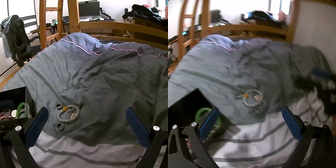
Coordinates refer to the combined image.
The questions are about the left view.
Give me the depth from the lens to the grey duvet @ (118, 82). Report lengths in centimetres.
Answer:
31.5
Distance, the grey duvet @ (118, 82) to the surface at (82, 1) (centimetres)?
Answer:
212.2
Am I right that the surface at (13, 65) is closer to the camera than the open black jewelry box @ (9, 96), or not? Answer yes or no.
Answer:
no
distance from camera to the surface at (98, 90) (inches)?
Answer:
11.9
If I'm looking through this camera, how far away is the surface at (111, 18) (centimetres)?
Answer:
157.8
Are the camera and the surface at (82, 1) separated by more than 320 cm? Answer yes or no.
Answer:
no
